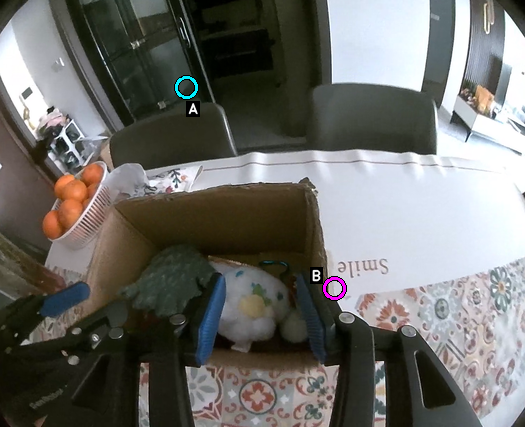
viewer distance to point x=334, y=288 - 0.27 m
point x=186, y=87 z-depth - 1.17 m
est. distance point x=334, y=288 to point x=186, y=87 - 1.42 m
